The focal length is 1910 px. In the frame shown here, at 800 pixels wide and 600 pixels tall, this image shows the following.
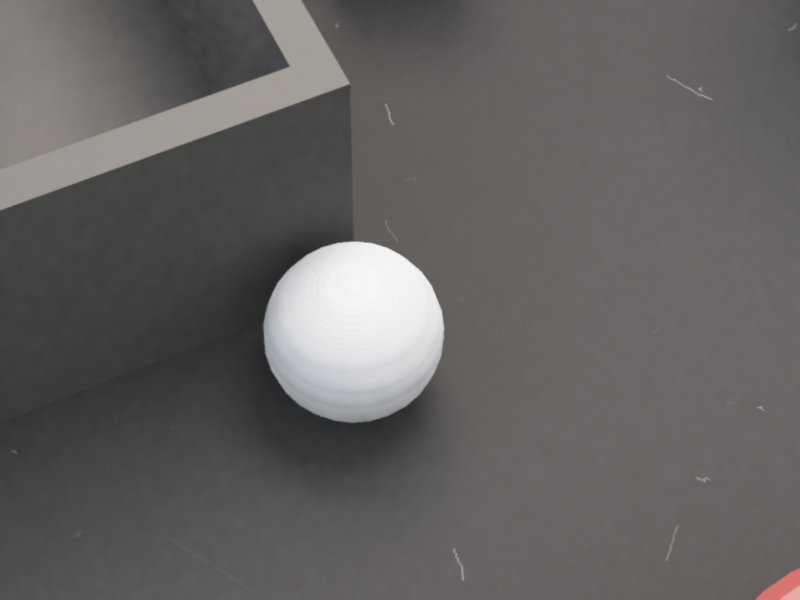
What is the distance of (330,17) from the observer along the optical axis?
1.633 ft

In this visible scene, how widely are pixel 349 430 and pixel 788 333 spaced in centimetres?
10.6

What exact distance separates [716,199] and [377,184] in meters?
0.08

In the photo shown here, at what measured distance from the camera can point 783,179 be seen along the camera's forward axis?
1.544 feet

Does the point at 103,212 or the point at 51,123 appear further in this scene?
the point at 51,123

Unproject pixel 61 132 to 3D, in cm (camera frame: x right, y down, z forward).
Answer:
(-8.4, -4.1, 47.3)

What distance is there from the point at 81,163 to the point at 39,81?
0.11m

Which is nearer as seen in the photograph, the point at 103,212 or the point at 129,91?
the point at 103,212

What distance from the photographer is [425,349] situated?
0.41 m

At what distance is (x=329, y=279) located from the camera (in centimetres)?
40.7

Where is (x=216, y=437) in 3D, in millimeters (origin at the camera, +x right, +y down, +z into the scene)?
(-41, 31, 431)

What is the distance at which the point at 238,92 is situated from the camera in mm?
388

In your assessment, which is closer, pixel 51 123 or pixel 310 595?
pixel 310 595

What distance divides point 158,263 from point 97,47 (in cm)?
9.9

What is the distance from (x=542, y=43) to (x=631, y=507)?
13.4cm

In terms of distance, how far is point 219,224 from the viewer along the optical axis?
409mm

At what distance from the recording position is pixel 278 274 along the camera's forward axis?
0.43 m

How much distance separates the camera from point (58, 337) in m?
0.42

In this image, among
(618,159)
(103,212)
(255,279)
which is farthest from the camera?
(618,159)

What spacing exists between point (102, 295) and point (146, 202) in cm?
3.0

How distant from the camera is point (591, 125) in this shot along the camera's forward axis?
47.9 cm

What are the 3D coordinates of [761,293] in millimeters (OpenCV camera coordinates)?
(86, -2, 453)

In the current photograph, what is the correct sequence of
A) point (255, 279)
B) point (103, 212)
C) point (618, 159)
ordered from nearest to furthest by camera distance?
point (103, 212)
point (255, 279)
point (618, 159)
